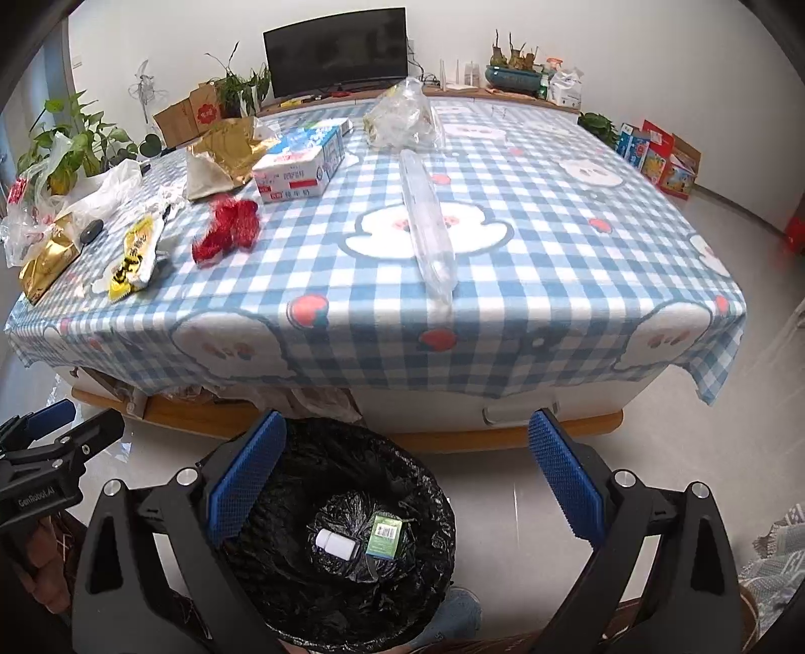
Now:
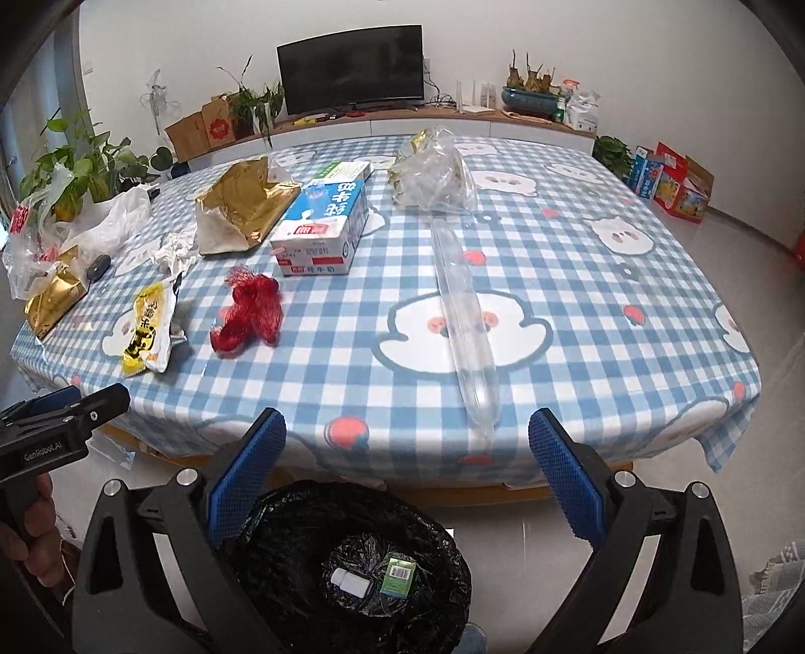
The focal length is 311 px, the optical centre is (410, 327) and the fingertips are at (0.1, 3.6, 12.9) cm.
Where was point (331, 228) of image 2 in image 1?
[306, 154]
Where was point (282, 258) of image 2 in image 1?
[262, 185]
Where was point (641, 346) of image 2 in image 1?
[608, 248]
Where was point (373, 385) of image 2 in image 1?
[336, 269]
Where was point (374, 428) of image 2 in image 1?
[334, 302]
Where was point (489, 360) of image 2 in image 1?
[448, 247]
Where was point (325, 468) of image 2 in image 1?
[292, 368]
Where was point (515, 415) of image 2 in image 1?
[475, 290]
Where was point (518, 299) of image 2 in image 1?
[480, 206]
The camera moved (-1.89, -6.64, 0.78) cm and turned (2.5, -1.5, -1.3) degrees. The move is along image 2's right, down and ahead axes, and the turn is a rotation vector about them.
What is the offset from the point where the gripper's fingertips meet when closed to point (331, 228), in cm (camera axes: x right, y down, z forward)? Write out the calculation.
Same point in image 1: (306, 154)
Lens distortion: too large to triangulate
Estimated depth ≈ 24.0 cm
Right of the camera ≈ -6.5 cm
Down from the camera ≈ -8.2 cm
From the fingertips = (right, down, depth) - fingertips = (-6.5, -8.2, 24.0) - (0.1, 3.6, 12.9) = (-6.6, -11.8, 11.1) cm
Between the fingers? no
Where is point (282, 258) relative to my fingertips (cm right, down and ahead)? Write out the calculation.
Same point in image 1: (262, 185)
Lens distortion: too large to triangulate
Estimated depth ≈ 25.0 cm
Right of the camera ≈ -11.2 cm
Down from the camera ≈ -6.1 cm
From the fingertips = (right, down, depth) - fingertips = (-11.2, -6.1, 25.0) - (0.1, 3.6, 12.9) = (-11.3, -9.7, 12.1) cm
Between the fingers? no
